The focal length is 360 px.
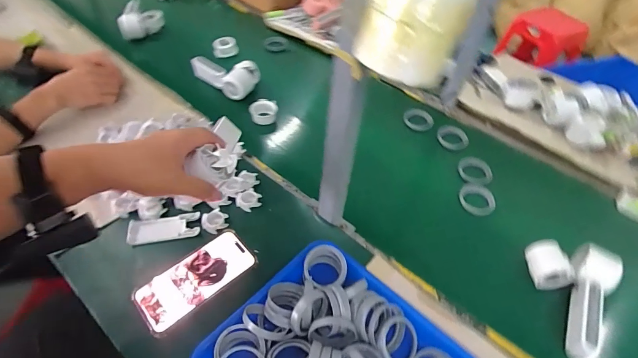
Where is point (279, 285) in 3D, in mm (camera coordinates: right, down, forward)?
(-55, 149, 502)

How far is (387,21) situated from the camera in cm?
30.1

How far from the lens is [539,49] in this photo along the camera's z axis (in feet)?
6.50

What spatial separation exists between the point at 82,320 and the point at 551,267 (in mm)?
707

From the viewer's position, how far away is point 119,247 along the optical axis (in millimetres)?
591

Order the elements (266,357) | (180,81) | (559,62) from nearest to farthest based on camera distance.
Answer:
(266,357)
(180,81)
(559,62)

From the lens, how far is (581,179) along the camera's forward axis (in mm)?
744

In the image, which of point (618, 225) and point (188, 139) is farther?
point (618, 225)

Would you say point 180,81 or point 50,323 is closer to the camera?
point 50,323

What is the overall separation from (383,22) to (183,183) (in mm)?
275

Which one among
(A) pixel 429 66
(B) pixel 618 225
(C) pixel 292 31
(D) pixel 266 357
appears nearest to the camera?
(A) pixel 429 66

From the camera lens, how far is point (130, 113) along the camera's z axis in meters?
0.80

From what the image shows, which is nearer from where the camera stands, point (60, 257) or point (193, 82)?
point (60, 257)

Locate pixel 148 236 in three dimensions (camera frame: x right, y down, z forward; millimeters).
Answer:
(-272, 92, 575)

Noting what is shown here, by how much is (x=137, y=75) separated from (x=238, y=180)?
46.6 cm

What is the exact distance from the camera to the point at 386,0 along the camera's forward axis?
0.967ft

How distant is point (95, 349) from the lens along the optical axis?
52.6cm

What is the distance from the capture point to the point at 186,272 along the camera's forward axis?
52.4 cm

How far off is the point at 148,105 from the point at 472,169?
721 millimetres

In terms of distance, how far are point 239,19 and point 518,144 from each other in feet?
3.22

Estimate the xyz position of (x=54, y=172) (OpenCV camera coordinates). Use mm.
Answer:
(-266, -6, 361)

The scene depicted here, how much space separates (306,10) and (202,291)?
3.064 ft

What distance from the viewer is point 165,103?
2.702ft
